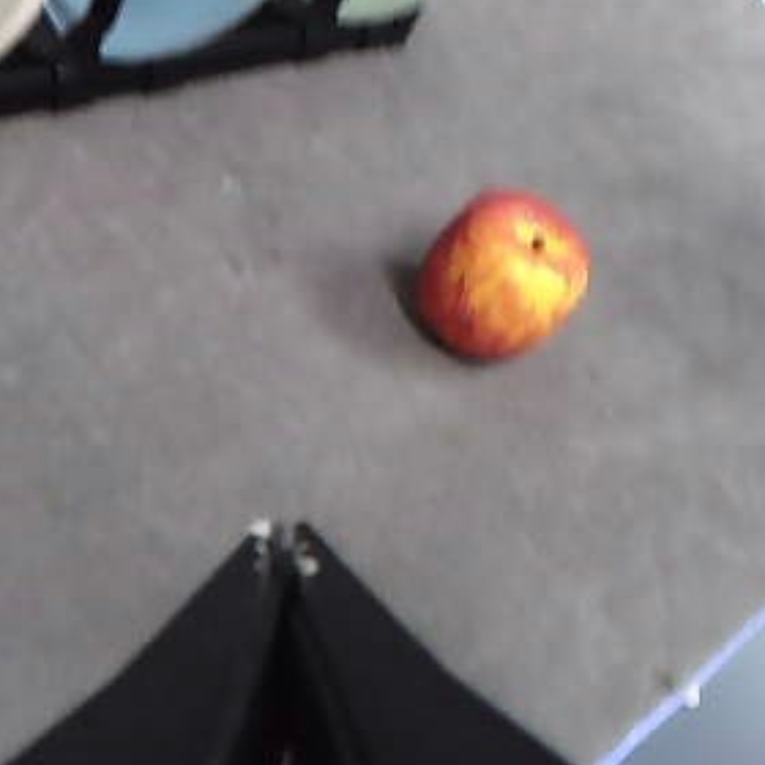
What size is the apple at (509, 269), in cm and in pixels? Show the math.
Physical size ≈ 7.7 cm
Edges: (441, 338), (562, 217)
Apparent size = √((562 - 441)² + (338 - 217)²) = 171 px
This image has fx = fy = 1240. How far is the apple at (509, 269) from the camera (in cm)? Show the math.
Depth = focal length × physical size / apparent size = 1240 × 7.7 / 171 = 55.8 cm
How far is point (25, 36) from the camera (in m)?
0.572
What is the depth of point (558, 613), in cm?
48.9
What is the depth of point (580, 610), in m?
0.494
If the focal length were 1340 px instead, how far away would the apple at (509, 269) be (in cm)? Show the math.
Depth = focal length × physical size / apparent size = 1340 × 7.7 / 171 = 60.3 cm
